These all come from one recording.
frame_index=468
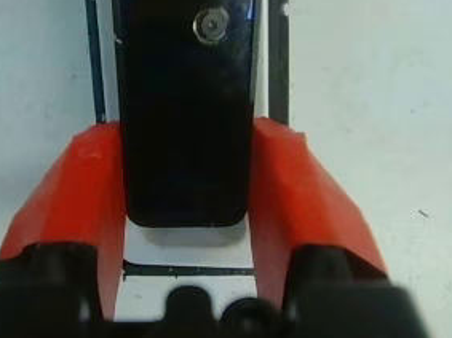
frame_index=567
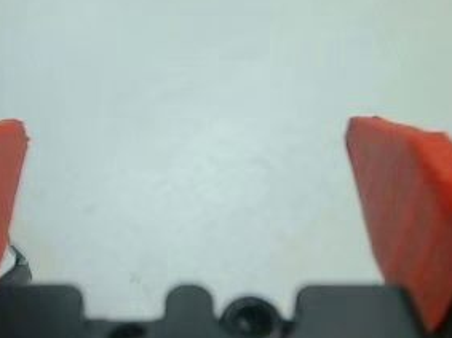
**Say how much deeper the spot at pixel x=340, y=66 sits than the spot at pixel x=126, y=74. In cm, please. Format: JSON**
{"result_cm": 4}

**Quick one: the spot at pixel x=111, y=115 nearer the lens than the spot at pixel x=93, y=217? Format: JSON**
{"result": false}

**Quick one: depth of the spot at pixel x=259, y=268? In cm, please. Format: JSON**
{"result_cm": 24}

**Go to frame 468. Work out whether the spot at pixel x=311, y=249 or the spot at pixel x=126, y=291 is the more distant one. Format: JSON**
{"result": "spot at pixel x=126, y=291"}

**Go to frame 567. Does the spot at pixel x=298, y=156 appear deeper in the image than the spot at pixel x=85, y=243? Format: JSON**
{"result": true}

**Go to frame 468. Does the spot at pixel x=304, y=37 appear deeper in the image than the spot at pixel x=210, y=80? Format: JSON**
{"result": true}

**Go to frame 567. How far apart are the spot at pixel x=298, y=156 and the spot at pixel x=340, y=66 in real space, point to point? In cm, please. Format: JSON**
{"result_cm": 9}

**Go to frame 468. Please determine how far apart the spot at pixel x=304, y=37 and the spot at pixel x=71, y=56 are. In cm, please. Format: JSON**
{"result_cm": 7}

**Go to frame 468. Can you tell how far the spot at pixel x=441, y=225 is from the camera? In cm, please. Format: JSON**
{"result_cm": 15}

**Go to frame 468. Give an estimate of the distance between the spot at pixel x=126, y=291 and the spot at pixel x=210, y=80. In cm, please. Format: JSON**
{"result_cm": 8}

